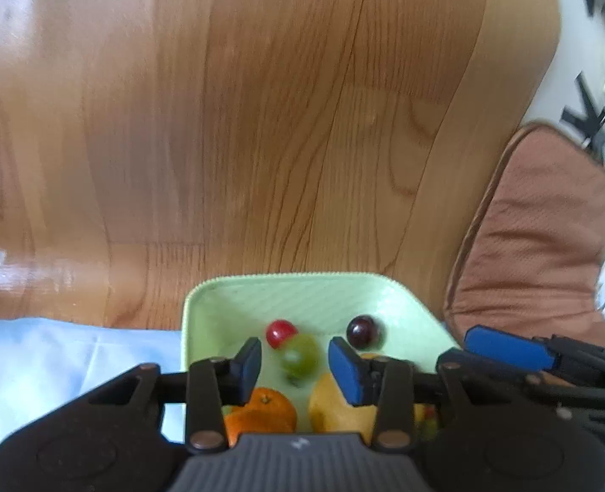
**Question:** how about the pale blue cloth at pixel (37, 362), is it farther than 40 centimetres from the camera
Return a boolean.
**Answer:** False

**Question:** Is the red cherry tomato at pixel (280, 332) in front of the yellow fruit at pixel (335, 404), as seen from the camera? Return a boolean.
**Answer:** False

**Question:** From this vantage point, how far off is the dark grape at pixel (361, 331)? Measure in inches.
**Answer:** Seen from the camera, the dark grape at pixel (361, 331) lies at a depth of 9.5 inches.

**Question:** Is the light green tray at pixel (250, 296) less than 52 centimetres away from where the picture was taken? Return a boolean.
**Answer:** True

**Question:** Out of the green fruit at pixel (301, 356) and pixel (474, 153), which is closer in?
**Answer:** Checking the green fruit at pixel (301, 356) against pixel (474, 153), the one with less depth is the green fruit at pixel (301, 356).

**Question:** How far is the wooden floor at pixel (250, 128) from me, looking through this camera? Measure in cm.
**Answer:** From the lens, the wooden floor at pixel (250, 128) is about 20.6 centimetres away.

